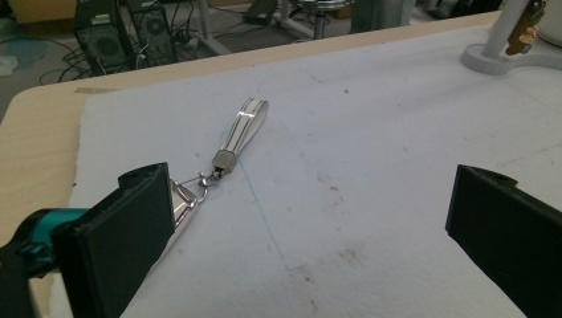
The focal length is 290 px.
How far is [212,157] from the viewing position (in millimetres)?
249

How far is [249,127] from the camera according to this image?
10.20 inches

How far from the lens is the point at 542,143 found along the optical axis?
0.876 ft

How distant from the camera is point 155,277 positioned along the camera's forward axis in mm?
174

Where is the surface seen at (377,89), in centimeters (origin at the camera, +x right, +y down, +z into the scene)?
(11.2, -7.9, 32.9)

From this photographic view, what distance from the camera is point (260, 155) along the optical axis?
0.824ft

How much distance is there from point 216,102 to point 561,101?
15.04 inches

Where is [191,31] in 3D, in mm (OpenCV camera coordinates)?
(-563, -811, 1827)

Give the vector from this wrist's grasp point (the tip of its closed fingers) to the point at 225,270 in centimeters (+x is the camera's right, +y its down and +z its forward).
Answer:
(-4.4, 6.4, 6.6)

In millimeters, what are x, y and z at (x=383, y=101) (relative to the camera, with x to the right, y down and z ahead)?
(113, -61, 312)

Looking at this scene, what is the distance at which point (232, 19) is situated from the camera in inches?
82.09

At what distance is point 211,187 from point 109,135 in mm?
122

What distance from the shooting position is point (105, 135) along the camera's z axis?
10.50 inches

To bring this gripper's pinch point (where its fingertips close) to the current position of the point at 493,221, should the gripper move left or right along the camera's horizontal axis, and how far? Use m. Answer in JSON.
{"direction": "right", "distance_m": 0.045}

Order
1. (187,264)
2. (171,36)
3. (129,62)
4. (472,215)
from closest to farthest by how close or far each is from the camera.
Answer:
(472,215) → (187,264) → (129,62) → (171,36)

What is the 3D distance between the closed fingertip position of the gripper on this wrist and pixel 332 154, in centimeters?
14.6

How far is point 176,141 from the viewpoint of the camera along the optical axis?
26.3 centimetres

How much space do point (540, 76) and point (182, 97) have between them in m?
0.437

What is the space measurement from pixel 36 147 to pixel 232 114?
0.197 meters

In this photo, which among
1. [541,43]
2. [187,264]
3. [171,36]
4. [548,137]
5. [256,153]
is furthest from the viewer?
[171,36]

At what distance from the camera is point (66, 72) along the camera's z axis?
1521 millimetres

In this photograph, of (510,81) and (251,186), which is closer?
(251,186)

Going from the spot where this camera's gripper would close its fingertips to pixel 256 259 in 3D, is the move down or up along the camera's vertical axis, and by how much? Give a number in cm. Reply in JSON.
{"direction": "down", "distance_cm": 5.8}

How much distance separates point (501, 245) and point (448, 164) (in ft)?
0.644

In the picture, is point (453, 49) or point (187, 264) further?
point (453, 49)

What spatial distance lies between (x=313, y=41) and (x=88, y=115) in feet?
1.095

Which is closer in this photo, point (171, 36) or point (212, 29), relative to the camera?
point (171, 36)
